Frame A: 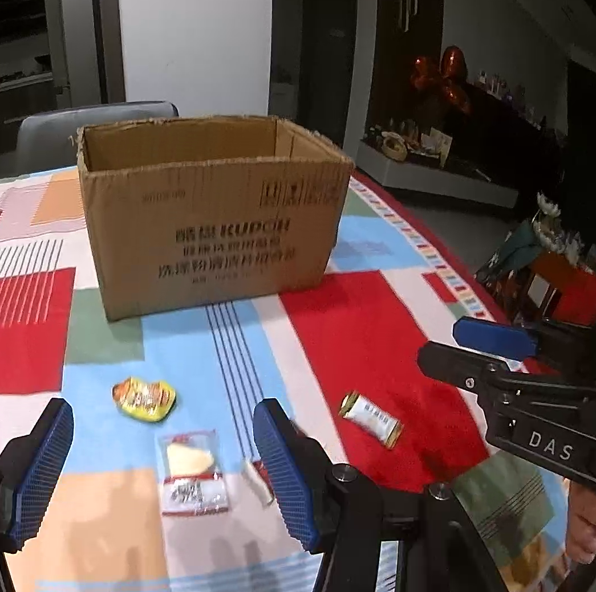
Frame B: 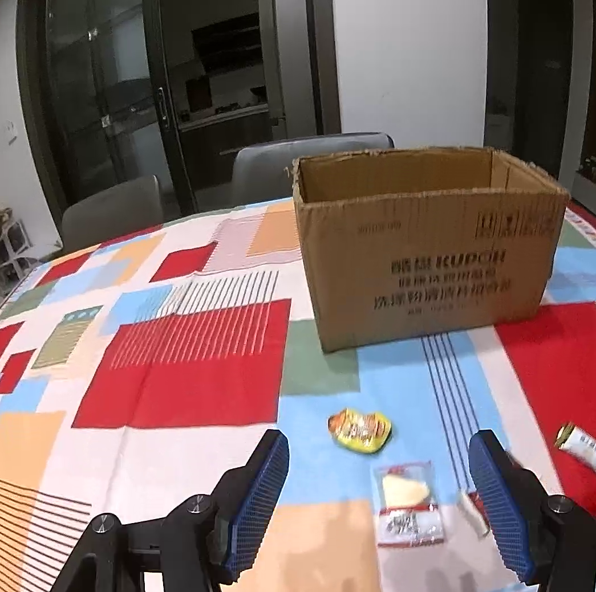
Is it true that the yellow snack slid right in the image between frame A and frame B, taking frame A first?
yes
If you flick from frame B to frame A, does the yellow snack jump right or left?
left
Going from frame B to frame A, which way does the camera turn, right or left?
right
